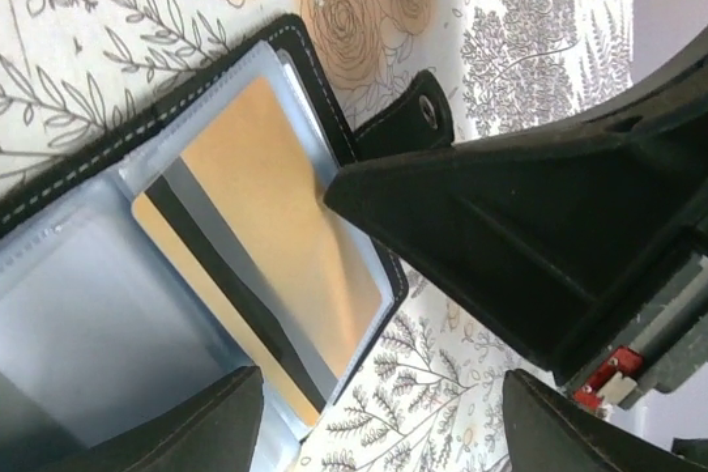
Need the left-right offset of the brownish-gold card wrt the fingertips.
a. 3.0 centimeters to the right
b. 3.0 centimeters to the left
-> b. 3.0 centimeters to the left
Estimate the distance from the camera to the brownish-gold card.
a. 2.6 centimeters
b. 8.4 centimeters
c. 4.7 centimeters
d. 15.1 centimeters
-> d. 15.1 centimeters
